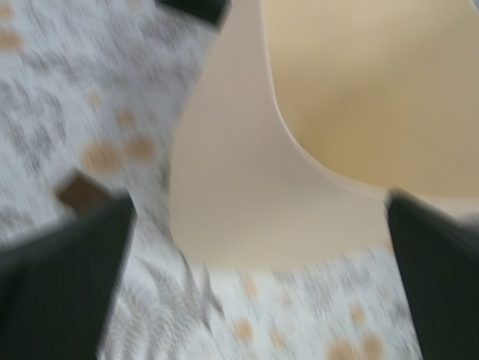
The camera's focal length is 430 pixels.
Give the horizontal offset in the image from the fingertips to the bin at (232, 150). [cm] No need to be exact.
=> Left 2 cm.
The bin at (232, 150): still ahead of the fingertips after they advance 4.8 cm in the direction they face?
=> Yes.
